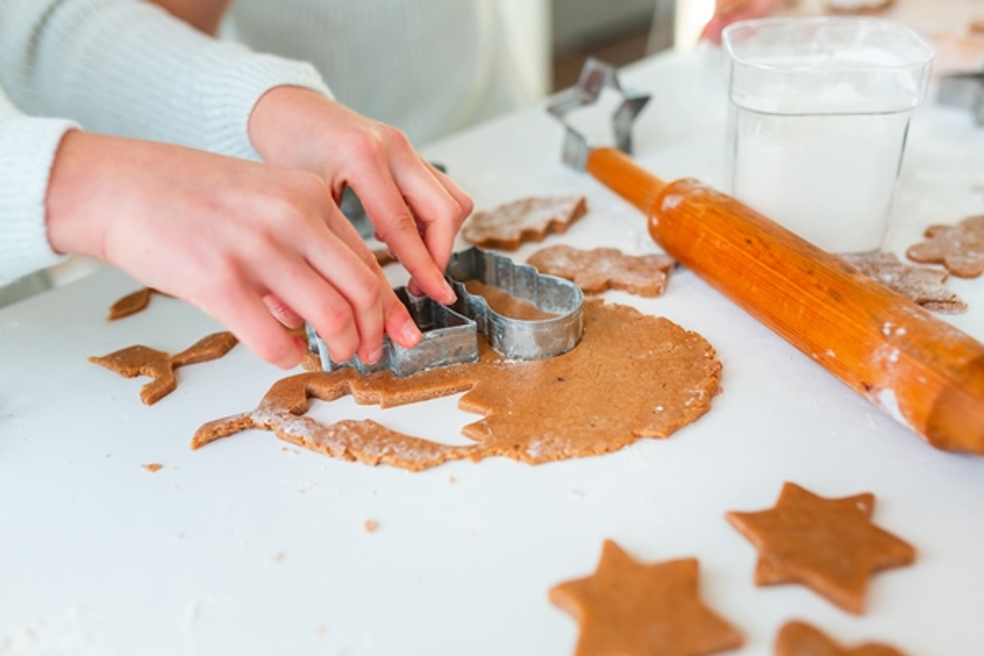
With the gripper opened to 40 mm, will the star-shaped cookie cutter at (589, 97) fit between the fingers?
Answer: no
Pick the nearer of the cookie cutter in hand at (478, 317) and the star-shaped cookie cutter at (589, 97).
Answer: the cookie cutter in hand
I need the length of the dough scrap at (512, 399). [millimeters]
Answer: 208 mm
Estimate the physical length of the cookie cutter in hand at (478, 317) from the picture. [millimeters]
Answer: 115 mm
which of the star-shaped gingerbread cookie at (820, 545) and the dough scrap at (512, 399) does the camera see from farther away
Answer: the dough scrap
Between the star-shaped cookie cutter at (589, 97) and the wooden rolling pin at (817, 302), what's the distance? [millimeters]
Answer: 291 mm
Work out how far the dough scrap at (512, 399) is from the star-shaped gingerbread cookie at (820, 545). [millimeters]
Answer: 134 mm
